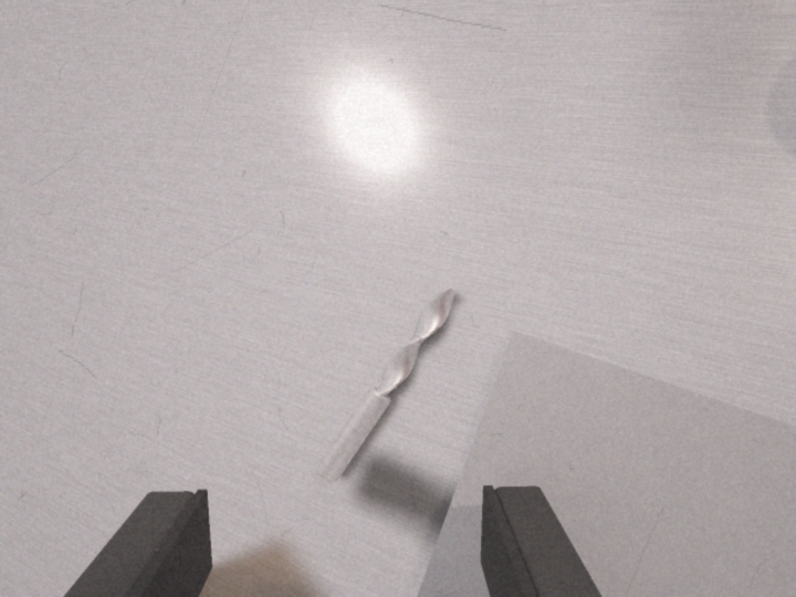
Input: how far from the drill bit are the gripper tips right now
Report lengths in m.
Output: It's 0.042 m.
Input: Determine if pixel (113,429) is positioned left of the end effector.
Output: yep
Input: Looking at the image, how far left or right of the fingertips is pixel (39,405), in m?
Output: 0.137 m left, approximately.
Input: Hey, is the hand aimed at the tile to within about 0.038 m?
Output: nope
